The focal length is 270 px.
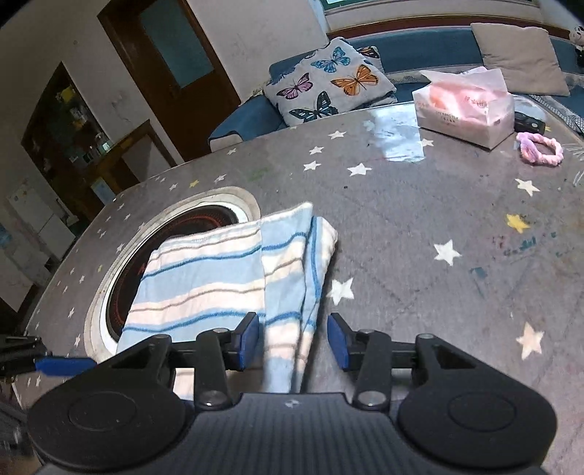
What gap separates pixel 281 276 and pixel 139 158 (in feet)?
9.901

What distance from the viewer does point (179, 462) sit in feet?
0.113

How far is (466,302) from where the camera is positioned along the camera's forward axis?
5.99 inches

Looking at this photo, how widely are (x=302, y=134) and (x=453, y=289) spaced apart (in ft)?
1.250

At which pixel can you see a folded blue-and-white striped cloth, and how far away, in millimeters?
(219, 278), 215 millimeters

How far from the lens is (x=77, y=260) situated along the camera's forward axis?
538 mm

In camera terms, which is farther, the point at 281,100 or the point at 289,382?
the point at 281,100

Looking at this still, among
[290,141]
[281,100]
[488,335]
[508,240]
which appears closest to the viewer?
[488,335]

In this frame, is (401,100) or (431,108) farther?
(401,100)

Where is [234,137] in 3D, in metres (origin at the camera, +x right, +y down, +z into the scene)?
(-0.274, -0.552, 1.211)

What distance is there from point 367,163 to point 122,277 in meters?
0.387

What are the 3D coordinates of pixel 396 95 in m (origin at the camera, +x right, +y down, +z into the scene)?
(0.570, -0.853, 1.222)

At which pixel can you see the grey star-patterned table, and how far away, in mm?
(438, 205), 219 mm

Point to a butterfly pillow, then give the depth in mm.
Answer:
(329, 88), 1213 mm

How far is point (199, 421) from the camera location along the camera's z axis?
0.047 metres

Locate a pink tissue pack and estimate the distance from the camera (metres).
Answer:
(467, 106), 0.232 metres

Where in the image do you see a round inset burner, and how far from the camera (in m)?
[120,292], 0.337 m

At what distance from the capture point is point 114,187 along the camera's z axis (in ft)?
5.978

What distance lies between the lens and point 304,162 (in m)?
0.366

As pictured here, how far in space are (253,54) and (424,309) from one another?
6.724ft

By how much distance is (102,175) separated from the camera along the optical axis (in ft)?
5.666

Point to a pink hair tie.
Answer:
[540, 148]

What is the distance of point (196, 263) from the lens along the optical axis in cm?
23.8
